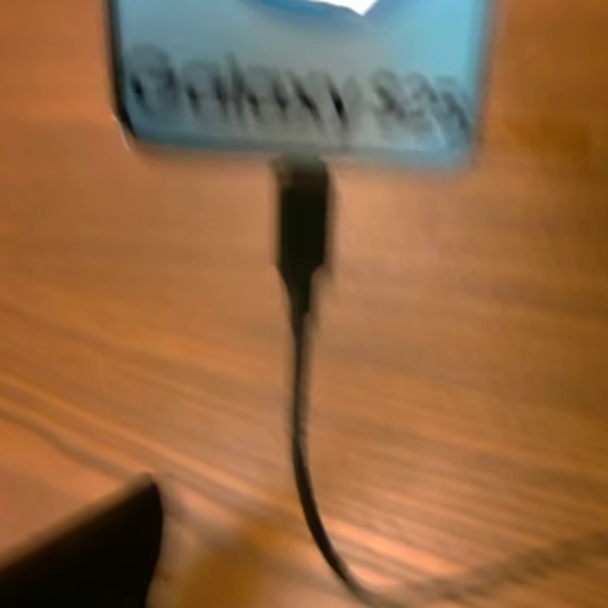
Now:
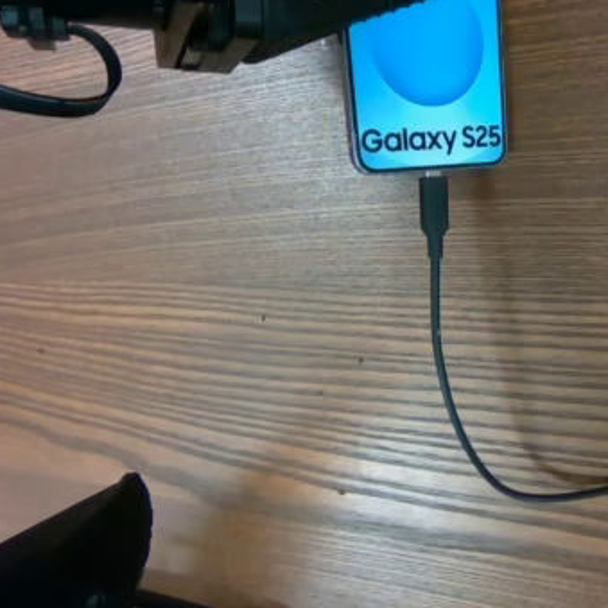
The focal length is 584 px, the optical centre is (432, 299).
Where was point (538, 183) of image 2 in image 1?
[585, 303]
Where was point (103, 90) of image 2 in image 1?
hidden
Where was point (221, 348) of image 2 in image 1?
[250, 395]
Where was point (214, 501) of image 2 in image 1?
[207, 542]
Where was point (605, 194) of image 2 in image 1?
out of view
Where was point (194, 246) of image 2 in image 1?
[247, 295]
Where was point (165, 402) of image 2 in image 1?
[183, 436]
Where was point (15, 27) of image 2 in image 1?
moved
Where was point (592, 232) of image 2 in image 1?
out of view
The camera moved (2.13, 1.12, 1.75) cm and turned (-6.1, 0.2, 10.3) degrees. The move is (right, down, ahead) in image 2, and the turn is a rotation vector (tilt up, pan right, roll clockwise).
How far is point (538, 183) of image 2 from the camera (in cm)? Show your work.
In image 1: (585, 303)
Lens distortion: small
Without the rotation = (585, 303) rotated by (6.1, -0.2, -10.3) degrees = (577, 213)
Shift in x = 577 - 538 = 39 px
Pixels from centre = 577 - 432 = 145 px
Depth = (focal length × move right - pixels from centre × move ahead) / shift = (584 × 2.13 - 145 × 1.75) / 39 = (1243.92 - 253.75) / 39 = 990.17 / 39 = 25.4 cm
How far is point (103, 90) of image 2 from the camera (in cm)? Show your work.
In image 1: hidden, so can't triangulate
Depth ≈ 33.8 cm
